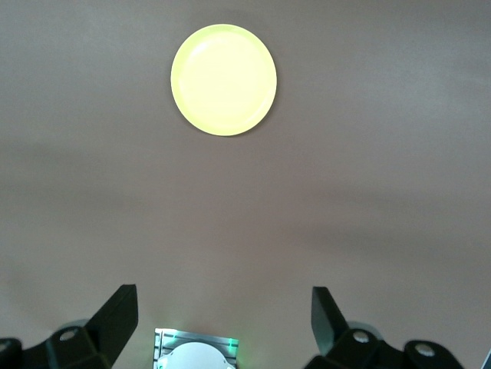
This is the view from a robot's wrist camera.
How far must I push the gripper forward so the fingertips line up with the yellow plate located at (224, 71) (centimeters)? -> 39.0
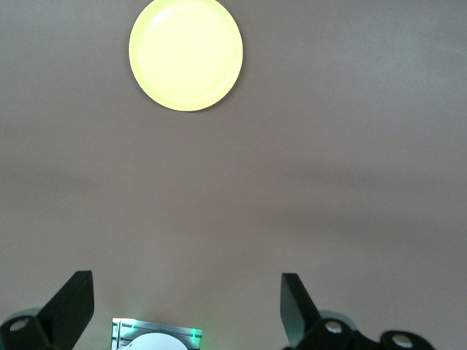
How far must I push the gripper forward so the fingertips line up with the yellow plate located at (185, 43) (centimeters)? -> 39.0
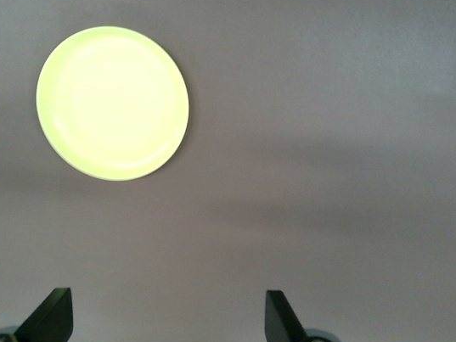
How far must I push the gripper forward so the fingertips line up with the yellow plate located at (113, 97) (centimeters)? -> 26.7
